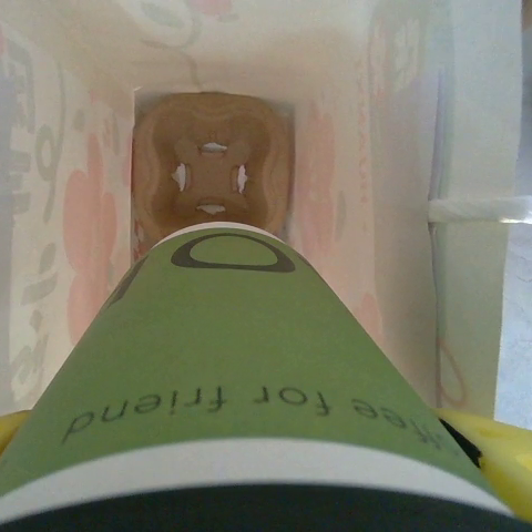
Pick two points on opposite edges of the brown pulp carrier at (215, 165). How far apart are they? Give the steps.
True span ≈ 10.9 cm
Edge pixels: (133, 172), (290, 159)
Apparent span = √((290 − 133)² + (172 − 159)²) = 158 px
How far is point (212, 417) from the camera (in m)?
0.061
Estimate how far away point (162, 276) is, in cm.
10.8
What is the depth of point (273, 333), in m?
0.082
